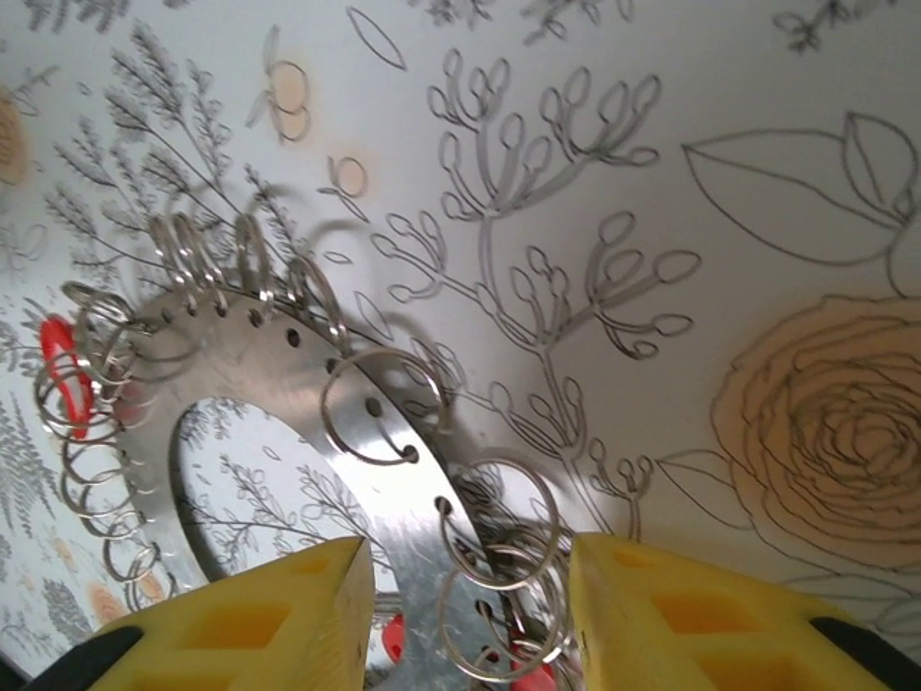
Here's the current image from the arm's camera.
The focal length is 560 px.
Prompt: If the arm must grab whichever item is horizontally nearer the right edge of the image, which does it take, the wallpaper at pixel (631,215) or the red-tagged key at pixel (55,334)?
Response: the wallpaper

Prompt: From the camera's view, which side of the wallpaper at pixel (631,215) faces away from the red-tagged key at pixel (55,334), left or right, so a sideways reach there won't hit the red-tagged key at pixel (55,334)?
Response: right

Prompt: If you ran a tape measure from the lens to each object, which of the red-tagged key at pixel (55,334) or the wallpaper at pixel (631,215) would give the larger reading?
Response: the red-tagged key

